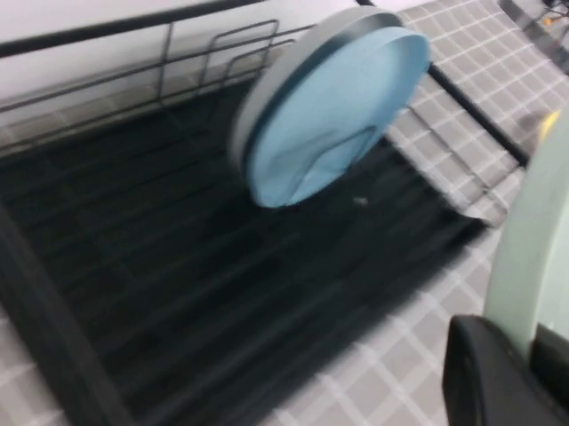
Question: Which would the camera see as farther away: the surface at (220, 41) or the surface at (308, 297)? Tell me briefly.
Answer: The surface at (220, 41) is farther.

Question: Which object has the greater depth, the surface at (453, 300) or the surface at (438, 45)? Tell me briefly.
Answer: That's the surface at (438, 45).

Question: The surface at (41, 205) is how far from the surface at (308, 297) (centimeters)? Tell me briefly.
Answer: ~24.0 cm

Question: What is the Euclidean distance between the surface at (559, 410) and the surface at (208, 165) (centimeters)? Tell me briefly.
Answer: Estimated: 47.5 cm.

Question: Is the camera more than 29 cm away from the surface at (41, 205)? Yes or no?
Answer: yes

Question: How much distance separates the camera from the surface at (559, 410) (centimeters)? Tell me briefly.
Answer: Maybe 7.5 cm.

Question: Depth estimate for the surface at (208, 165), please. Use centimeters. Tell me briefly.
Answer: I'd say 53.0 cm.

